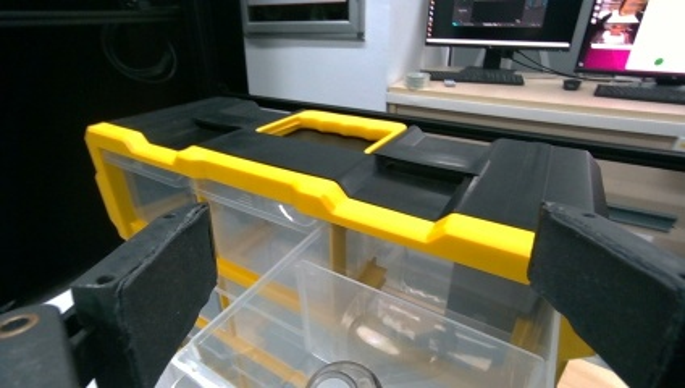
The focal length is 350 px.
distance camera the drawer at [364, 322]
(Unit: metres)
0.170 m
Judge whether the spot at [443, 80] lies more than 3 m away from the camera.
no
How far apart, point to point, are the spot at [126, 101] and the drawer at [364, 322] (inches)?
59.3 in
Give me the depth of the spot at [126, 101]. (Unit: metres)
1.347 m
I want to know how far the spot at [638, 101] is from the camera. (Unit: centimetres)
112.6 cm
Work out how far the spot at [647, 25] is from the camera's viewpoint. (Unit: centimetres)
117.4 cm
